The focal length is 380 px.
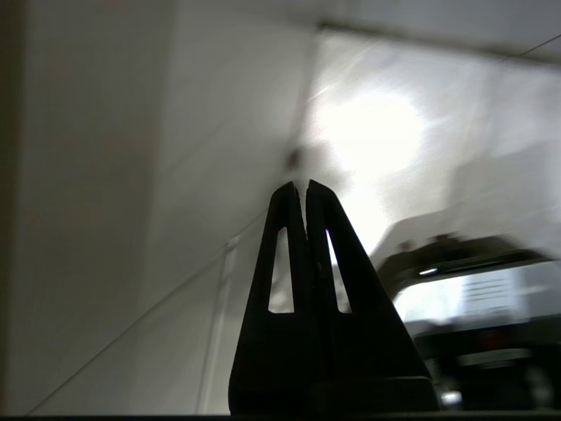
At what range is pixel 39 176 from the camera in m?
0.214

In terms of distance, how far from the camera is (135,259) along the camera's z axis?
33.9cm

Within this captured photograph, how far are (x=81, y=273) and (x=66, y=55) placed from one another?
15.0 cm

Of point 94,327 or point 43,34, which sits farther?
point 94,327

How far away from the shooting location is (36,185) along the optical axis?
0.214 metres

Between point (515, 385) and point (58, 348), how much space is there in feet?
2.356

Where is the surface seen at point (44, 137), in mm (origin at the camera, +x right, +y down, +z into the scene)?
(-133, -41, 209)

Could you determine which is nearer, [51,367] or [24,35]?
[24,35]

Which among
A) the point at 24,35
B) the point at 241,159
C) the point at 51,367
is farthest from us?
the point at 241,159

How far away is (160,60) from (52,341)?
0.220 metres

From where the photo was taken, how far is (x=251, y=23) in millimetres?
467

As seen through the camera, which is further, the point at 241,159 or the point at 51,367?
the point at 241,159

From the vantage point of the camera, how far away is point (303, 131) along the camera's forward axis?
948 millimetres

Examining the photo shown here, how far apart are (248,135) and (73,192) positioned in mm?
321

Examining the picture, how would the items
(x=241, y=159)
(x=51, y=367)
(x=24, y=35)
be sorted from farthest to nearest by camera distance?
1. (x=241, y=159)
2. (x=51, y=367)
3. (x=24, y=35)

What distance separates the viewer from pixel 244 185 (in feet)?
1.867

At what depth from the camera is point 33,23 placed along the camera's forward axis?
18.8 centimetres

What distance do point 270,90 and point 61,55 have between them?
411 mm

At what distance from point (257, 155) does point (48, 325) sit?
403 mm

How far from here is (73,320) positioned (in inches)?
10.88

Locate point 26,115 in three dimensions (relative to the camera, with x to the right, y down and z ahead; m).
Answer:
(-0.134, -0.050, 0.196)

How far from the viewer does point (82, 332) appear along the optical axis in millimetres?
291

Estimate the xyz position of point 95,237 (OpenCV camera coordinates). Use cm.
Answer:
(-13.7, 2.0, 27.6)
